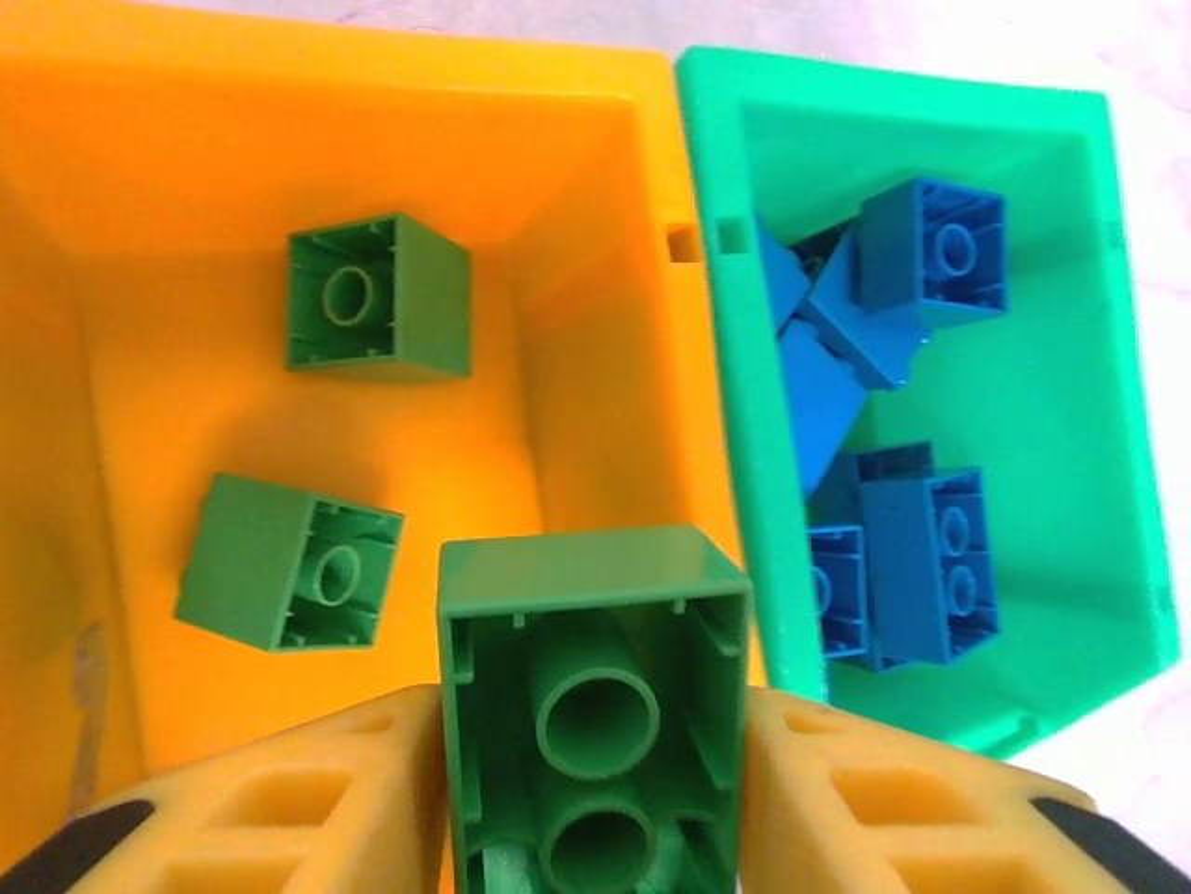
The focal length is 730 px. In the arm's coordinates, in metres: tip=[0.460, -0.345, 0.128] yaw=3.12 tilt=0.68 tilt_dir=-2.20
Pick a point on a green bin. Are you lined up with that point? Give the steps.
Green bin: pixel (732, 164)
Spot straight below the gripper: (591, 726)
Offset right in the image: about 0.036 m
Offset up in the image: about 0.090 m
Image right, in the arm's axes = (cos(yaw), sin(yaw)) = (cos(3.12), sin(3.12)) = (-1.000, 0.022)
Image up, in the arm's axes = (-sin(yaw), cos(yaw)) = (-0.022, -1.000)
Move = offset right * image right + offset up * image up = 0.036 * (-1.000, 0.022) + 0.090 * (-0.022, -1.000) = (-0.038, -0.089) m
Target = tip + move = (0.460, -0.345) + (-0.038, -0.089) = (0.422, -0.434) m
Length of the move = sqrt((-0.038)^2 + (-0.089)^2) = 0.097 m
Lined up (within 0.02 m)? 0.097 >= 0.02, so no
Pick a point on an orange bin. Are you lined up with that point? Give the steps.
Orange bin: pixel (596, 280)
Spot straight below the gripper: (591, 726)
Offset right in the image: about 0.022 m
Offset up in the image: about 0.075 m
Image right, in the arm's axes = (cos(yaw), sin(yaw)) = (cos(3.12), sin(3.12)) = (-1.000, 0.022)
Image up, in the arm's axes = (-sin(yaw), cos(yaw)) = (-0.022, -1.000)
Move = offset right * image right + offset up * image up = 0.022 * (-1.000, 0.022) + 0.075 * (-0.022, -1.000) = (-0.024, -0.075) m
Target = tip + move = (0.460, -0.345) + (-0.024, -0.075) = (0.436, -0.420) m
Length of the move = sqrt((-0.024)^2 + (-0.075)^2) = 0.079 m
Lined up (within 0.02 m)? 0.079 >= 0.02, so no
